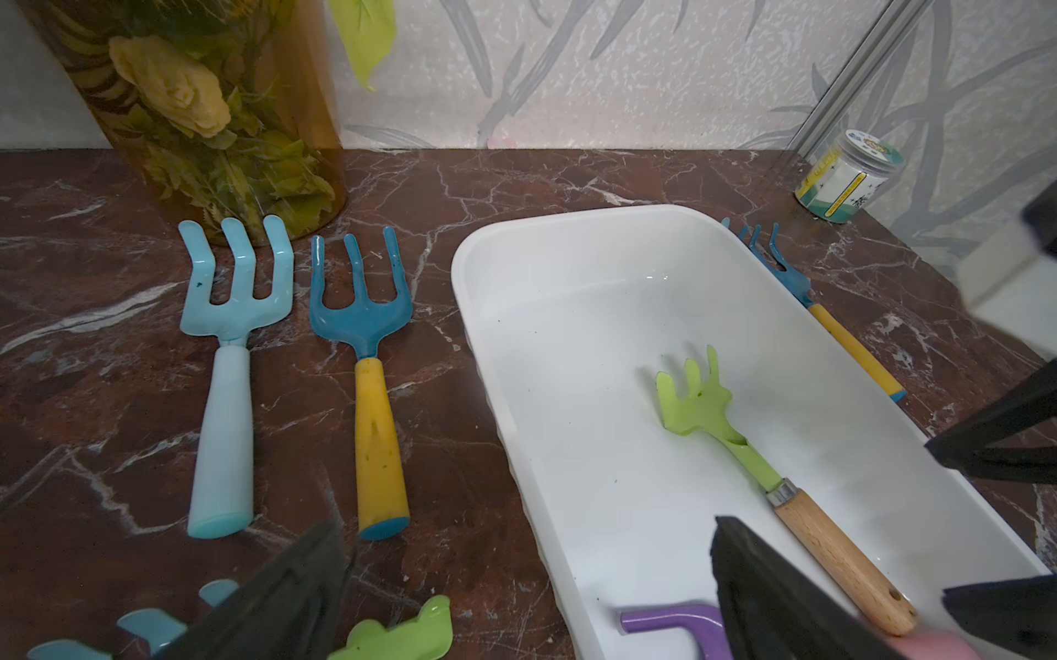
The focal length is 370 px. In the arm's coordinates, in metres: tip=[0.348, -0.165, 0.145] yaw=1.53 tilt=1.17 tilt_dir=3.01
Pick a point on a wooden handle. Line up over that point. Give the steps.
Wooden handle: at (853, 571)
Where the gripper would land: (477, 598)
Gap right in the image ≈ 0.223 m
Gap up in the image ≈ 0.013 m
Image right, in the arm's axes = (cos(yaw), sin(yaw)) = (cos(1.53), sin(1.53)) = (0.041, 0.999)
Image up, in the arm's axes = (-sin(yaw), cos(yaw)) = (-0.999, 0.041)
Move = gap right · image right + gap up · image up = 0.223 · (0.041, 0.999) + 0.013 · (-0.999, 0.041) = (-0.004, 0.223) m
Goal = tip + move = (0.348, -0.165) + (-0.004, 0.223) = (0.344, 0.058) m
Distance to move = √((-0.004)² + 0.223²) = 0.223 m
Lined up before moving (within 0.02 m)? 0.223 ≥ 0.02, so no
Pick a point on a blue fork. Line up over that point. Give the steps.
Blue fork: at (358, 324)
Where the gripper would land: (477, 598)
Gap right in the image ≈ -0.099 m
Gap up in the image ≈ 0.151 m
Image right, in the arm's axes = (cos(yaw), sin(yaw)) = (cos(1.53), sin(1.53)) = (0.041, 0.999)
Image up, in the arm's axes = (-sin(yaw), cos(yaw)) = (-0.999, 0.041)
Move = gap right · image right + gap up · image up = -0.099 · (0.041, 0.999) + 0.151 · (-0.999, 0.041) = (-0.155, -0.093) m
Goal = tip + move = (0.348, -0.165) + (-0.155, -0.093) = (0.193, -0.258) m
Distance to move = √((-0.155)² + (-0.093)²) = 0.181 m
Lined up before moving (within 0.02 m)? 0.181 ≥ 0.02, so no
